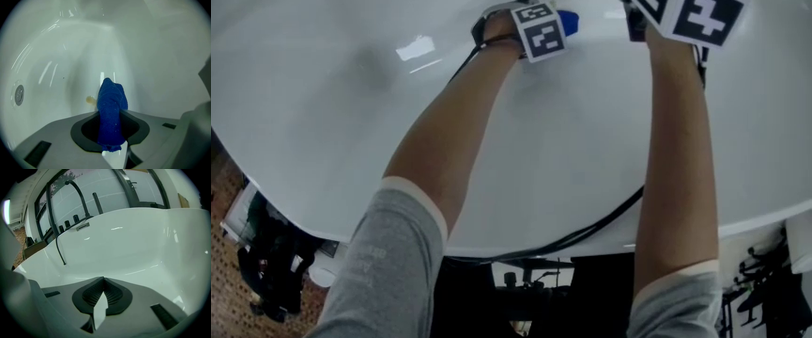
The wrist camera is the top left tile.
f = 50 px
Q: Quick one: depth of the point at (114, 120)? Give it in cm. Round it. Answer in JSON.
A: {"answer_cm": 7}
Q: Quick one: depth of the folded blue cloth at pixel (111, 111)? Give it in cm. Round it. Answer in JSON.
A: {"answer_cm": 8}
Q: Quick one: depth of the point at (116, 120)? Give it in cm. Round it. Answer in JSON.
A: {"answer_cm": 7}
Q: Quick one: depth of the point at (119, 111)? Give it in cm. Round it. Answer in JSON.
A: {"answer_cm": 8}
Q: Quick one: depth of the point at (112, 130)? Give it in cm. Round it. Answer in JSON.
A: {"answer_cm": 7}
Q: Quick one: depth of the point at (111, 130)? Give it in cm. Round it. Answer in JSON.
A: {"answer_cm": 7}
